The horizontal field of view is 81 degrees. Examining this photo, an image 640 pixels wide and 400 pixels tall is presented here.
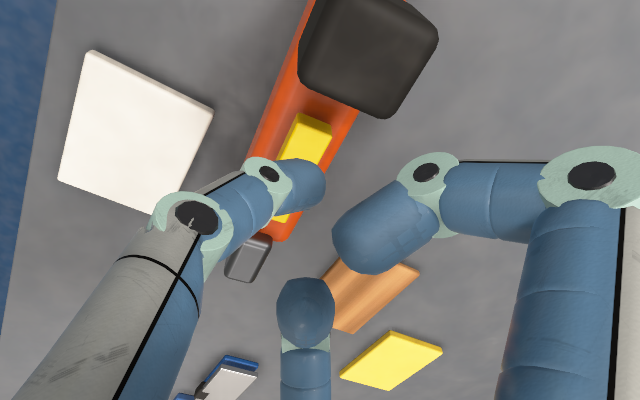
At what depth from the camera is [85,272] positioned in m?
0.39

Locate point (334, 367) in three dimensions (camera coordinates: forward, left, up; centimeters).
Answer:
(53.3, -2.1, -23.8)

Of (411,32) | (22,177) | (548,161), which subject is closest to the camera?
(548,161)

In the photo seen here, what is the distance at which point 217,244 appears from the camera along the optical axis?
80 millimetres

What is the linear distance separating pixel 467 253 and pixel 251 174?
0.34 meters

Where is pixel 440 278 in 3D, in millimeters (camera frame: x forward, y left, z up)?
(421, -135, -88)

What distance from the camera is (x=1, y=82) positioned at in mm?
1118

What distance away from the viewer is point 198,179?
32.6 cm

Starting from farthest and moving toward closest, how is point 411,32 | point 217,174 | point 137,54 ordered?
point 217,174
point 137,54
point 411,32

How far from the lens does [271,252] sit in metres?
0.39

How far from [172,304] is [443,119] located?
0.912 ft

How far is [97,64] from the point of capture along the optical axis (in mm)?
252

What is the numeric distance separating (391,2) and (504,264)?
13.38 inches

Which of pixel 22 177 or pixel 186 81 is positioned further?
pixel 22 177

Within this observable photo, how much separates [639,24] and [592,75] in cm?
3.9

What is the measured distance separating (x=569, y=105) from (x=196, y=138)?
0.29 metres

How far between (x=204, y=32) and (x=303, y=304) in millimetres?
216

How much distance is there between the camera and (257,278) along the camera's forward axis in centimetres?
40.9

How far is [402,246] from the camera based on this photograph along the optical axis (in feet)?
0.30

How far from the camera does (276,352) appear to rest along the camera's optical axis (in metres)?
0.50

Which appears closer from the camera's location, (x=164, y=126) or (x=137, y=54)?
(x=137, y=54)

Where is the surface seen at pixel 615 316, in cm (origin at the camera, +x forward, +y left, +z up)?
(5.2, -4.1, -1.6)

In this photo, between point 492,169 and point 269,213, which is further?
point 269,213
